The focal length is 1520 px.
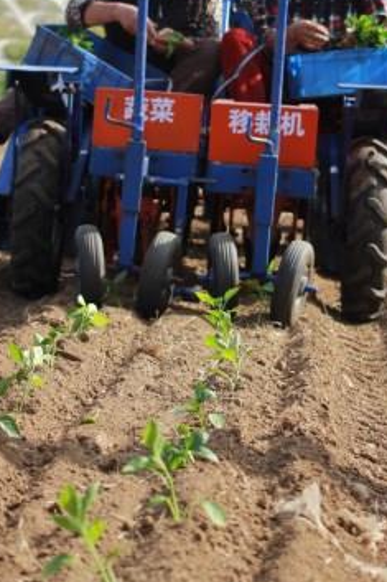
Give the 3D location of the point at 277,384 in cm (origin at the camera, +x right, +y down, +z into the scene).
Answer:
(32, 36, 589)

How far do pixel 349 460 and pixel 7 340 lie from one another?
192cm

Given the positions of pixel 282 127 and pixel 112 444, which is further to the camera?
pixel 282 127

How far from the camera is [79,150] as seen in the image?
790 cm

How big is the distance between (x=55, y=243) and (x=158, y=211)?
55 cm

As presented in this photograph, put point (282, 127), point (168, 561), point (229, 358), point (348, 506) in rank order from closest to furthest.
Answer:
point (168, 561) < point (348, 506) < point (229, 358) < point (282, 127)

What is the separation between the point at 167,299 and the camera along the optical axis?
278 inches

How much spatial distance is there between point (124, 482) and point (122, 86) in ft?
12.1

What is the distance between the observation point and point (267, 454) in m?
4.89

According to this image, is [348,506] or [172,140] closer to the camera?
[348,506]

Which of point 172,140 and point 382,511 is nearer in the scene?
point 382,511

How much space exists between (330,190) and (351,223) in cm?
51

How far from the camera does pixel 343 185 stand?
25.0ft

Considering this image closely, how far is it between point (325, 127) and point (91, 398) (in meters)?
2.88

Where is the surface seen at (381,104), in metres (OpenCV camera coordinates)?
(0.97, -0.96, 7.81)

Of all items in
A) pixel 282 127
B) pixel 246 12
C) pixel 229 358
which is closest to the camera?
pixel 229 358

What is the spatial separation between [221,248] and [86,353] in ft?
3.63

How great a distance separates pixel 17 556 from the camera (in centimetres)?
383

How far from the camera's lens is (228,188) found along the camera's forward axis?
7316mm

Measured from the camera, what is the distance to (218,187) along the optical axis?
24.1 feet

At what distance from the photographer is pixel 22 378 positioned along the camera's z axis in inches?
211

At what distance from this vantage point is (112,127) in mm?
7327

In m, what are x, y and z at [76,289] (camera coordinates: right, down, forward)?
(-0.59, -0.01, 7.70)
